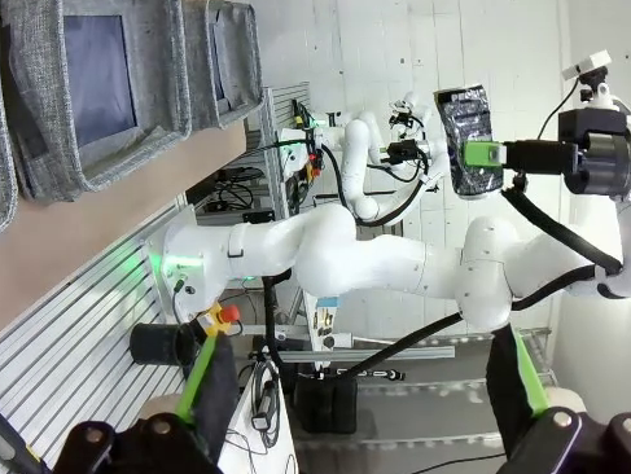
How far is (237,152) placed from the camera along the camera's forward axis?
104.2 cm

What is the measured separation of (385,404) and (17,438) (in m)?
3.41

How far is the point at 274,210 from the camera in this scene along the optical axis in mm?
2042

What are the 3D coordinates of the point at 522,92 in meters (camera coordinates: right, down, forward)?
(1.581, -1.101, 3.241)

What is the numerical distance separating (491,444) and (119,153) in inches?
130.50

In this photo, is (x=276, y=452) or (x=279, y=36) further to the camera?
(x=279, y=36)

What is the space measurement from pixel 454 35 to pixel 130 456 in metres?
3.63

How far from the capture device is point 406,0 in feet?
10.37

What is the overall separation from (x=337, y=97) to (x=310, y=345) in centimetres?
197.8

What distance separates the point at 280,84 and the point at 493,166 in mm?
3336

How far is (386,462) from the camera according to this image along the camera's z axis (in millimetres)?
3069

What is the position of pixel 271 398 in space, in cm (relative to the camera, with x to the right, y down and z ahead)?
(-12.5, 44.8, 125.4)

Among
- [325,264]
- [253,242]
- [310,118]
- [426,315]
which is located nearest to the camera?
[325,264]

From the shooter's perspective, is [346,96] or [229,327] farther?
[346,96]

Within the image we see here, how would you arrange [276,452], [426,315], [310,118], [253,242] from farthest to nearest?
1. [426,315]
2. [310,118]
3. [276,452]
4. [253,242]

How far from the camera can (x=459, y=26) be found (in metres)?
3.16

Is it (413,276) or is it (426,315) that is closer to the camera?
(413,276)

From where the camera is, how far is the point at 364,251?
872 millimetres

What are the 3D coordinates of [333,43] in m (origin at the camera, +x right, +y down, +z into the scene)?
(0.129, -1.466, 3.359)

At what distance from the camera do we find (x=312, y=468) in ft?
10.19

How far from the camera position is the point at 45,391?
574 millimetres

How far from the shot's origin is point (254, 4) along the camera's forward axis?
10.967ft

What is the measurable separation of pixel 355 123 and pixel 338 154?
0.24 metres
